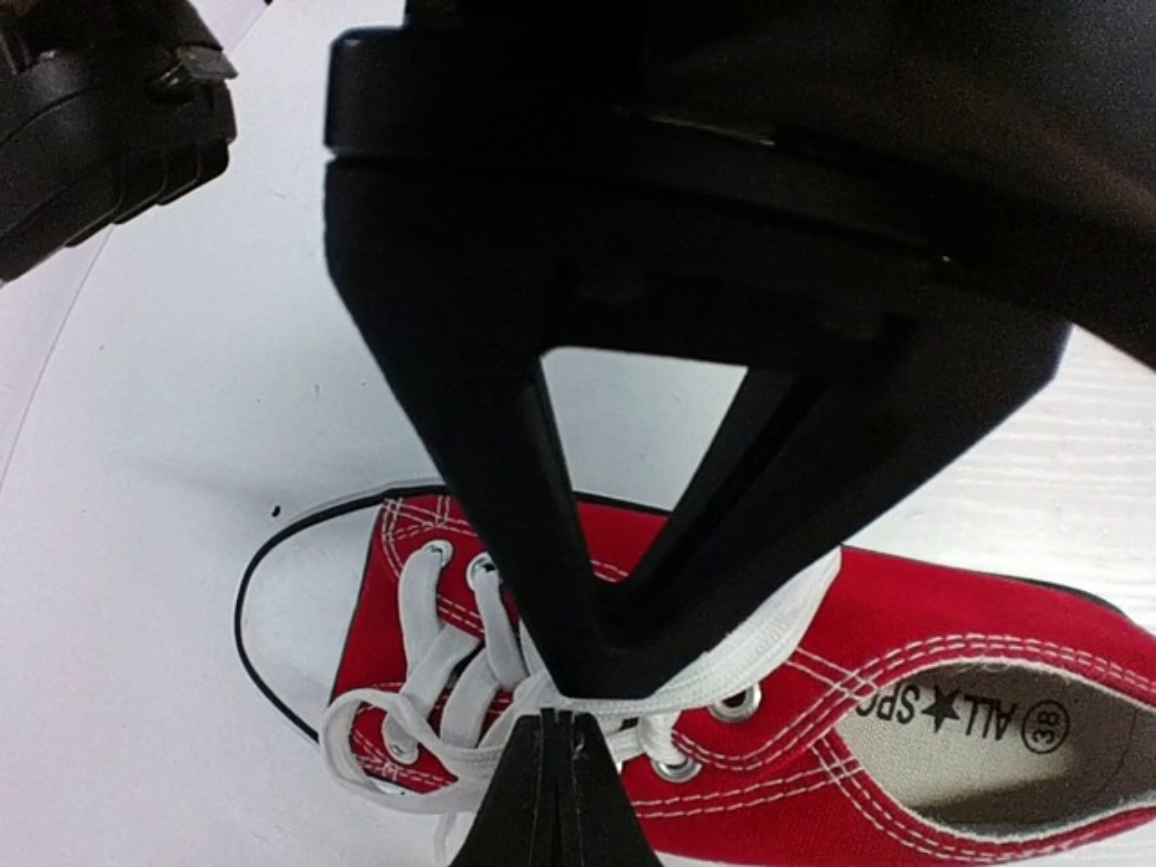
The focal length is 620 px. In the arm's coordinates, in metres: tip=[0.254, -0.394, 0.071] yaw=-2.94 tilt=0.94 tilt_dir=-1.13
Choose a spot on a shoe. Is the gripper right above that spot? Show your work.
Shoe: pixel (958, 717)
Where the gripper would land: (642, 720)
Gap right in the picture ~ 0.079 m
Gap up in the picture ~ -0.007 m
Picture right, in the arm's axes = (cos(yaw), sin(yaw)) = (cos(-2.94), sin(-2.94)) = (-0.980, -0.200)
Picture up, in the arm's axes = (-sin(yaw), cos(yaw)) = (0.200, -0.980)
Move = gap right * picture right + gap up * picture up = 0.079 * (-0.980, -0.200) + (-0.007) * (0.200, -0.980) = (-0.079, -0.009) m
Target = tip + move = (0.254, -0.394) + (-0.079, -0.009) = (0.175, -0.403) m
Distance to move = sqrt((-0.079)**2 + (-0.009)**2) = 0.080 m
Lined up (within 0.02 m)? 0.080 >= 0.02, so no
